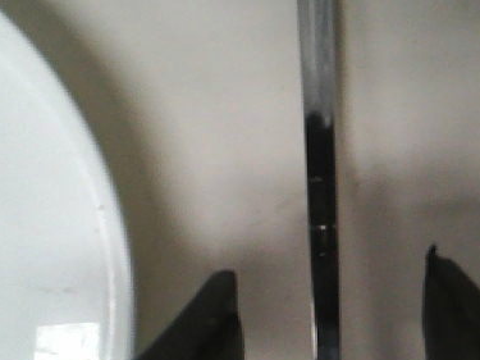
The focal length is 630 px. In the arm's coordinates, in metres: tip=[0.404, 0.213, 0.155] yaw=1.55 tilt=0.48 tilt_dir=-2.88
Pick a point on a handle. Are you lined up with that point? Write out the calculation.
Handle: at (319, 141)
Spot straight below the gripper: (355, 289)
Offset right in the image ≈ -0.007 m
Offset up in the image ≈ 0.035 m
Image right, in the arm's axes = (cos(yaw), sin(yaw)) = (cos(1.55), sin(1.55)) = (0.021, 1.000)
Image up, in the arm's axes = (-sin(yaw), cos(yaw)) = (-1.000, 0.021)
Move = offset right · image right + offset up · image up = -0.007 · (0.021, 1.000) + 0.035 · (-1.000, 0.021) = (-0.035, -0.006) m
New position = tip + move = (0.404, 0.213) + (-0.035, -0.006) = (0.369, 0.207) m
Length of the move = √((-0.035)² + (-0.006)²) = 0.036 m
Lined up (within 0.02 m)? 0.036 ≥ 0.02, so no
